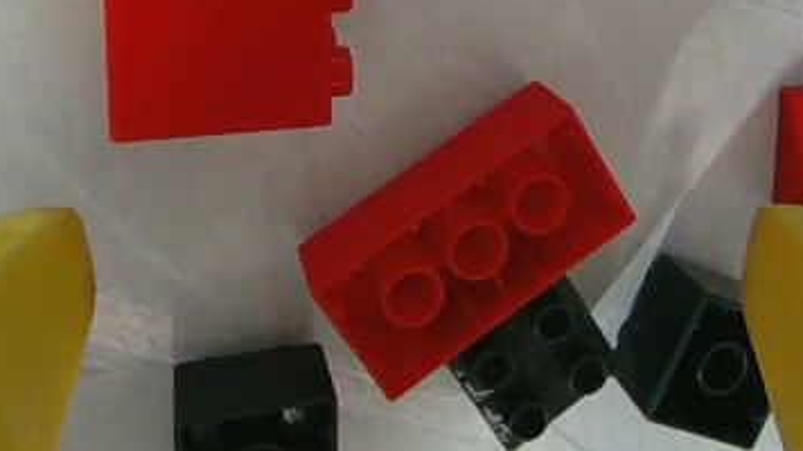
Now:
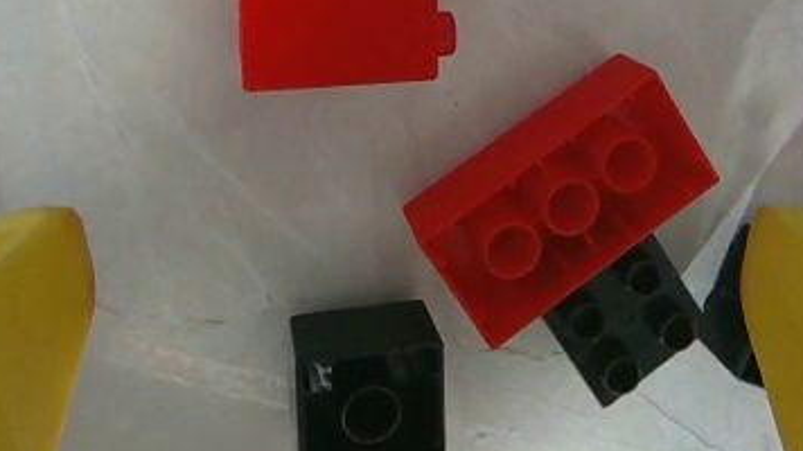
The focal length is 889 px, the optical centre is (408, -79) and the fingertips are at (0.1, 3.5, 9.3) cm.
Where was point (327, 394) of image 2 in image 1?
out of view
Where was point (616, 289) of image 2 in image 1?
[524, 334]
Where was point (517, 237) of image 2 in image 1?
[420, 284]
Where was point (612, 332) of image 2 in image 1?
[518, 378]
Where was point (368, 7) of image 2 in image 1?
[254, 47]
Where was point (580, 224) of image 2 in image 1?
[487, 268]
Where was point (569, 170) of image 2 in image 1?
[477, 211]
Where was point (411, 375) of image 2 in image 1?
[304, 430]
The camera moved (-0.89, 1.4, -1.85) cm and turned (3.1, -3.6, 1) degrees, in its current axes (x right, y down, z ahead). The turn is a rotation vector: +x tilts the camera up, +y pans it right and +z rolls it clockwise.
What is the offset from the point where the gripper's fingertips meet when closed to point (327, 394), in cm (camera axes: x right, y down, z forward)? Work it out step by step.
In image 1: out of view, so can't triangulate
Depth by eye ≈ 18.4 cm
Right of the camera = (x − centre x) × depth ÷ focal length = (327 − 408) × 18.4 ÷ 889 = -1.7 cm
Down from the camera = (y − centre y) × depth ÷ focal length = (394 − (-79)) × 18.4 ÷ 889 = 9.8 cm
From the fingertips = (right, down, depth) − fingertips = (-1.7, 9.8, 18.4) − (0.1, 3.5, 9.3) = (-1.8, 6.3, 9.1) cm
Between the fingers? no
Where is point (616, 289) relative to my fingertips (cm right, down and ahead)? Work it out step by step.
In image 1: (524, 334)
Lens distortion: small
With the camera's turn undone = (524, 334) rotated by (-3.1, 3.6, -1) degrees = (593, 396)
Parallax in y = 396 − 289 = 107 px
Pixels from centre = 396 − (-79) = 475 px
Depth = (focal length × move down − pixels from centre × move ahead) ÷ parallax = (889 × 1.4 − 475 × (-1.85)) ÷ 107 = (1244.6 − (-878.75)) ÷ 107 = 2123.35 ÷ 107 = 19.8 cm
Right of the camera = (x − centre x) × depth ÷ focal length = (616 − 408) × 19.8 ÷ 889 = 4.6 cm
Down from the camera = (y − centre y) × depth ÷ focal length = (289 − (-79)) × 19.8 ÷ 889 = 8.2 cm
From the fingertips = (right, down, depth) − fingertips = (4.6, 8.2, 19.8) − (0.1, 3.5, 9.3) = (4.5, 4.7, 10.5) cm
Between the fingers? no
